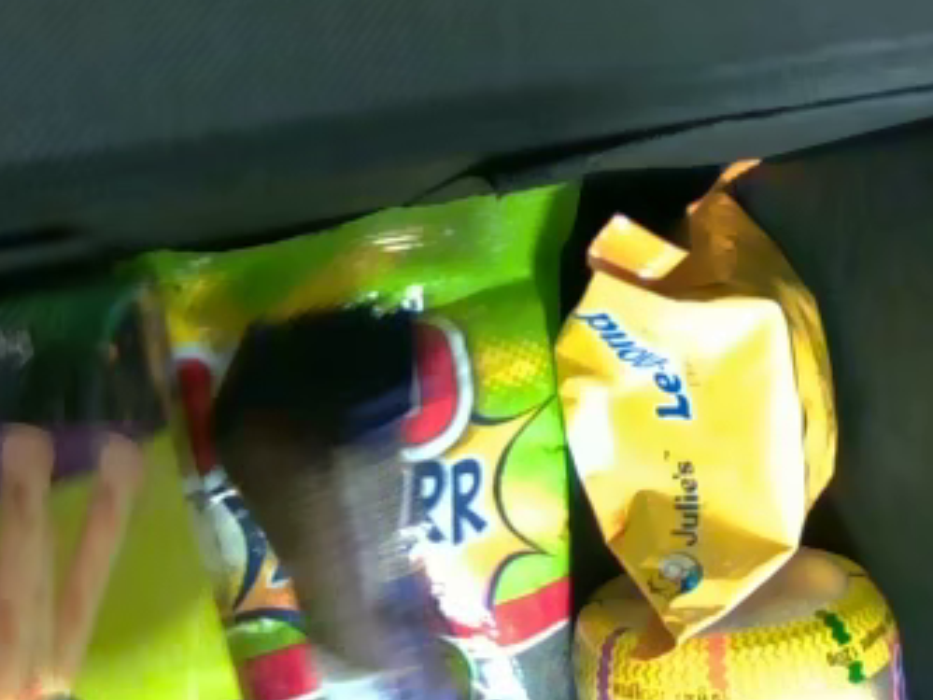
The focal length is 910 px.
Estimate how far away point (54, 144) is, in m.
0.08
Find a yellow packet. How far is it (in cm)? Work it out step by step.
Location: (687, 348)
Opposite edges: (654, 236), (750, 590)
Apparent span = √((750 - 654)² + (590 - 236)²) = 367 px
True span ≈ 5.7 cm
Depth = focal length · true span / apparent span = 910 · 5.7 / 367 = 14.1 cm
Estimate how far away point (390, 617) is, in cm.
14.5
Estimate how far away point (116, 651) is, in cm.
10.5
